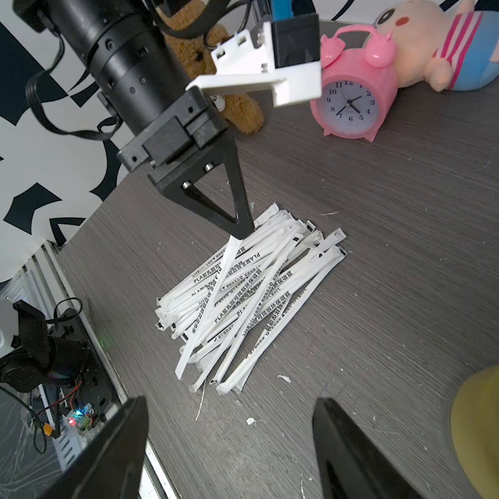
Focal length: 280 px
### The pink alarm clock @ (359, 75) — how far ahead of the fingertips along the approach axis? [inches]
13 in.

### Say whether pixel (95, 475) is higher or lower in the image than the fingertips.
Lower.

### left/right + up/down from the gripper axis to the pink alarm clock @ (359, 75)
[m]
0.15 m right, 0.11 m up.

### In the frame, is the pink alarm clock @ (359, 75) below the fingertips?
No.

